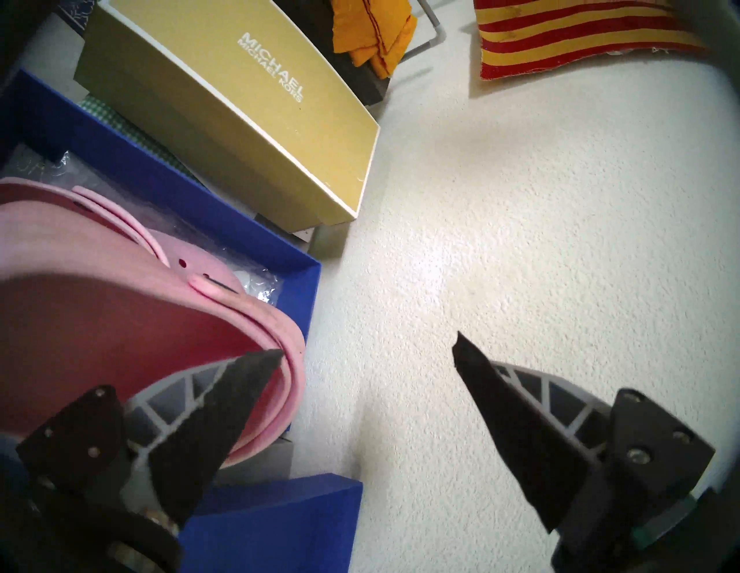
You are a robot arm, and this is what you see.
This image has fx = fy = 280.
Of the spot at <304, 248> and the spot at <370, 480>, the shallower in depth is the spot at <370, 480>.
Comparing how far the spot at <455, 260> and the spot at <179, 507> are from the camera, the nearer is the spot at <179, 507>.
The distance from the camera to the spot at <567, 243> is 8.9 inches.
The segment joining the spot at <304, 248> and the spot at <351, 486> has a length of 10.8 inches.
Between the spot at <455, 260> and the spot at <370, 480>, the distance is 8.7 inches.
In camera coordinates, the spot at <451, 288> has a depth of 10.8 inches.
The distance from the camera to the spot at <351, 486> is 8.3 inches.
